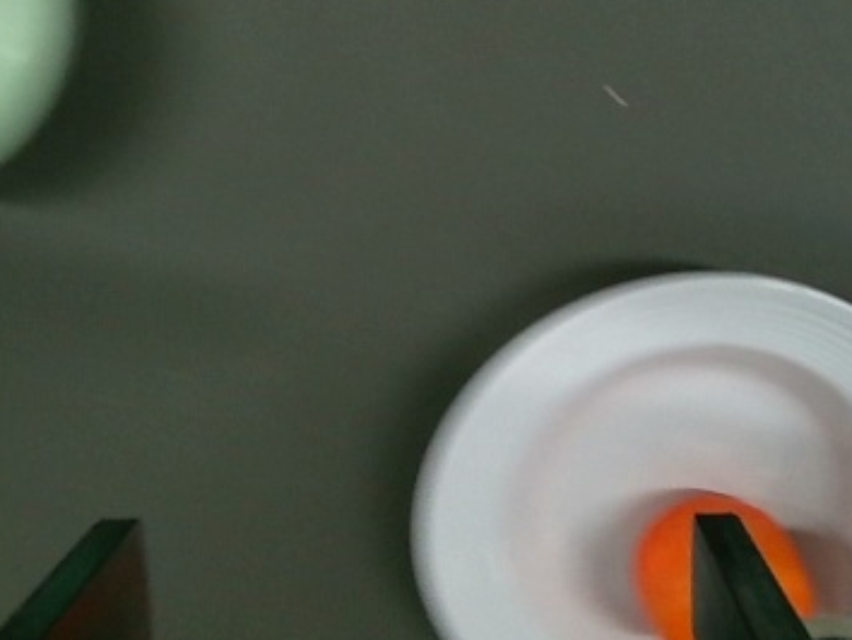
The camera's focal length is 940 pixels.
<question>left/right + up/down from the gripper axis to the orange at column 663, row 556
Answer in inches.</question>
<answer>Go 3.3 in to the right and 3.6 in down.</answer>
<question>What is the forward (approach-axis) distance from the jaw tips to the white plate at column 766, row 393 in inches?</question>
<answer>Something like 8.3 in.</answer>
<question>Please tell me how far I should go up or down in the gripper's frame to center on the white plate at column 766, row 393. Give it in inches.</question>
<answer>It's 1.0 in down in the gripper's frame.</answer>
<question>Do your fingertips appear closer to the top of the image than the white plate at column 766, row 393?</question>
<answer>No.</answer>
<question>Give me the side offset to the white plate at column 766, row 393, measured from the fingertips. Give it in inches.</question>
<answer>Estimate: 4.9 in to the right.</answer>
